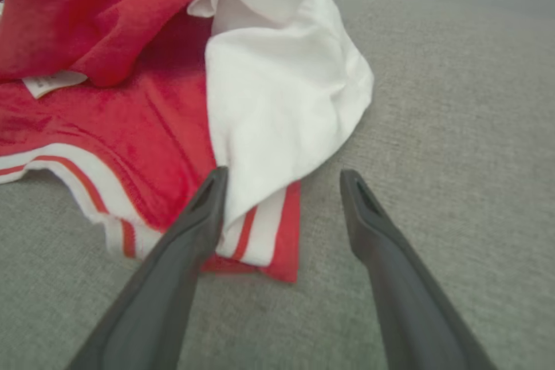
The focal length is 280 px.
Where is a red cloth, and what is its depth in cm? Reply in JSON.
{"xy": [96, 21], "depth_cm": 14.0}
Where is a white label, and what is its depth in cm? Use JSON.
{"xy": [40, 84], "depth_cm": 15.2}
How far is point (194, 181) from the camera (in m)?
0.122
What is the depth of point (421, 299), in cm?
6.1
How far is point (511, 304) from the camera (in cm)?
9.2
